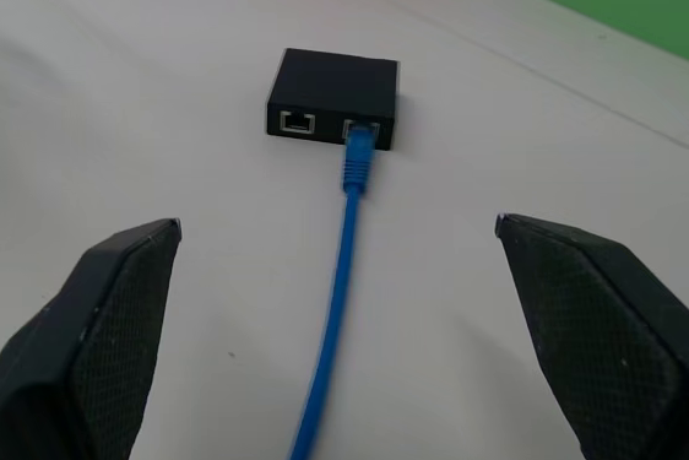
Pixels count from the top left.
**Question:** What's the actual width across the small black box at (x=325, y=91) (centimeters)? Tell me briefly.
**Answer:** The span of the small black box at (x=325, y=91) from edge to edge is 5.3 cm.

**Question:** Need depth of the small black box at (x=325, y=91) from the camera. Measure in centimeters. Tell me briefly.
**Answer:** The small black box at (x=325, y=91) is at a depth of 21.0 cm.

